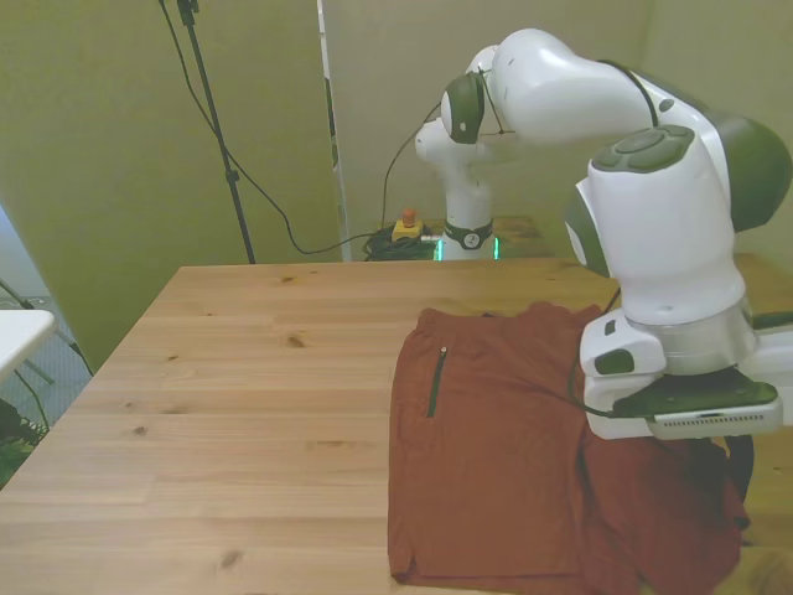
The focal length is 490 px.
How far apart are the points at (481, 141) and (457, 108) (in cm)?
7.0
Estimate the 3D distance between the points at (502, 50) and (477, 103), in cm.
9.5
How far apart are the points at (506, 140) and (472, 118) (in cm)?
8.5
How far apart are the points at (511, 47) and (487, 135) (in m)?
0.151
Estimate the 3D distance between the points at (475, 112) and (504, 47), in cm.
9.9
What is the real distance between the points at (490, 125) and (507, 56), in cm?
13.2
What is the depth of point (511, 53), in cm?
61.0
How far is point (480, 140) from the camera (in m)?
0.763
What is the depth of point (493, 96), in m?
0.634
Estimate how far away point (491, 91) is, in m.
0.642
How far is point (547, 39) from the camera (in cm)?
61.3
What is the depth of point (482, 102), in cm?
71.4
